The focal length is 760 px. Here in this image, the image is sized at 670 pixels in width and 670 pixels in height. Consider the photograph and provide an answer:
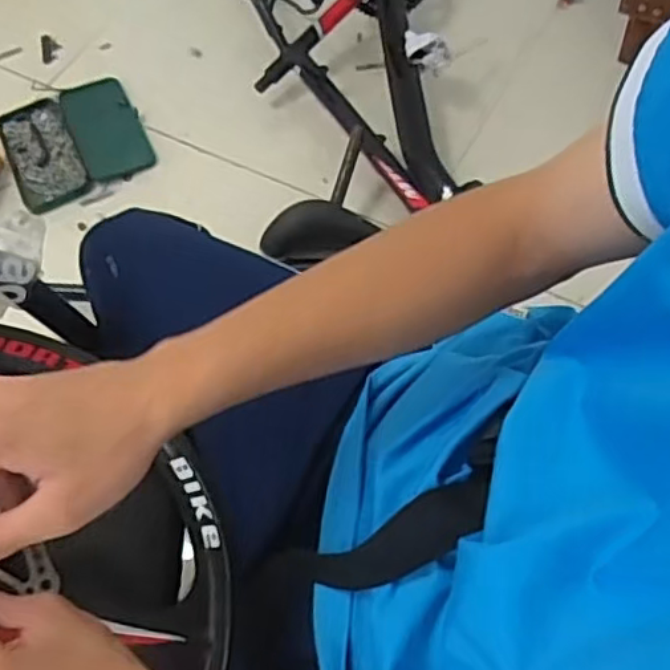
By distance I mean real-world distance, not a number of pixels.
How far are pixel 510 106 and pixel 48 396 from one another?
1.198m

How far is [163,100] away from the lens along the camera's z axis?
1.418 metres

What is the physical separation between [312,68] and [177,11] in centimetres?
38.2

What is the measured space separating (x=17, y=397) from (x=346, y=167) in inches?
34.84

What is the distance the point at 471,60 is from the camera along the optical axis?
1.367 m

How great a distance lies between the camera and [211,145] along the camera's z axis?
1378mm

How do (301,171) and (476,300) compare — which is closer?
(476,300)

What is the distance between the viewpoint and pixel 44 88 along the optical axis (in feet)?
4.813

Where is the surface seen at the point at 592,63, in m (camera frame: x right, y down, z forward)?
(0.469, -0.495, 1.390)

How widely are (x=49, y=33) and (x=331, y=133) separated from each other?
0.624 metres

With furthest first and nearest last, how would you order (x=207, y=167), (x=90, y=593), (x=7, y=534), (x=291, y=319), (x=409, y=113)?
(x=409, y=113)
(x=207, y=167)
(x=90, y=593)
(x=291, y=319)
(x=7, y=534)

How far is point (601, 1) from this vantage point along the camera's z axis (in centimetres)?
145.3

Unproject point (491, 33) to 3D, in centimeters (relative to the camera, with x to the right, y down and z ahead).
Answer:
(29.5, -56.9, 143.9)

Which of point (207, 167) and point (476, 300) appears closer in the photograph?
point (476, 300)

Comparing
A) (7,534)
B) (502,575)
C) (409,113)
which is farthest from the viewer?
(409,113)

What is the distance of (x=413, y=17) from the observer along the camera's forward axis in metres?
1.457

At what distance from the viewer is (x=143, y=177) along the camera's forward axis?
134.4 cm

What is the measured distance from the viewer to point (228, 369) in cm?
39.5

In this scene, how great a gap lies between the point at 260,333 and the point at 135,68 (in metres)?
1.232

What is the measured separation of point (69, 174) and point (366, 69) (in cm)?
58.6

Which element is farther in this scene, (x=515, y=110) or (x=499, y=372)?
(x=515, y=110)

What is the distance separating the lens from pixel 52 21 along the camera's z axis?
1.532 m

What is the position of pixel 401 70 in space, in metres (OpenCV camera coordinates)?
(0.124, -0.495, 1.427)
